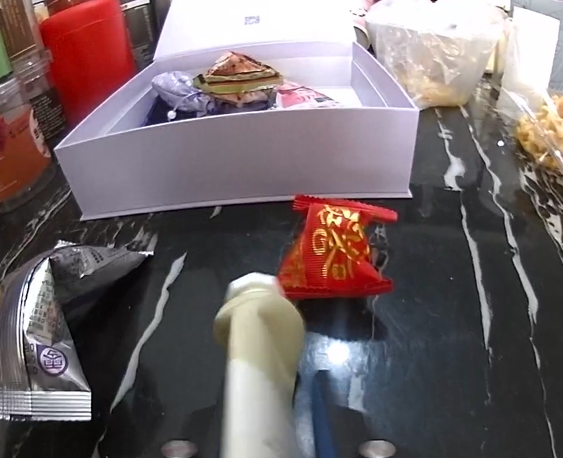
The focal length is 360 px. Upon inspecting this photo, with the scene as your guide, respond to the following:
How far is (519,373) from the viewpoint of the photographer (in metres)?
0.119

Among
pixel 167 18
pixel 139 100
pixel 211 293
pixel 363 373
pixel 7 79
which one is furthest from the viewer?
pixel 167 18

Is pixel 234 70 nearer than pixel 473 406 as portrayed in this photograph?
No

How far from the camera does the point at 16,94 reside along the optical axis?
0.233 metres

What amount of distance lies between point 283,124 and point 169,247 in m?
0.093

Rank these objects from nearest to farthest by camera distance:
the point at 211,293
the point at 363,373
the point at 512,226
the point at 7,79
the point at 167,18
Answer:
the point at 363,373, the point at 211,293, the point at 512,226, the point at 7,79, the point at 167,18

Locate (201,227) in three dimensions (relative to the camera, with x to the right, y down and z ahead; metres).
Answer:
(-0.047, -0.001, 0.208)

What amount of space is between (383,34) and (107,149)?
0.276 metres

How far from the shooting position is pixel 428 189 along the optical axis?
22.2cm

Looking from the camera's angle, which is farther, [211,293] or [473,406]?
[211,293]

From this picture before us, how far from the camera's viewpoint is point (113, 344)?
0.148m

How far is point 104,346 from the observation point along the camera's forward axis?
5.79 inches

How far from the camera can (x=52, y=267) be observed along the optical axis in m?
0.124

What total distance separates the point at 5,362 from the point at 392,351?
0.500 ft

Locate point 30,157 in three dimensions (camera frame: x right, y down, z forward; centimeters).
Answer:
(-22.2, -7.4, 26.1)

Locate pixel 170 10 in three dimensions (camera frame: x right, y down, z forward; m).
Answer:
(-0.143, -0.296, 0.398)

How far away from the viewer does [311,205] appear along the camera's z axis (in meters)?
0.158

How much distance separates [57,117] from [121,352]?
299 mm

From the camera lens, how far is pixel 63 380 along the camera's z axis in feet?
0.335

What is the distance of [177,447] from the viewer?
6.9 cm

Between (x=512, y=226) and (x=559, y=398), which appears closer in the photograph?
(x=559, y=398)

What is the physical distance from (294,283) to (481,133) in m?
0.260

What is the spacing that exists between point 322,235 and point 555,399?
0.126 metres
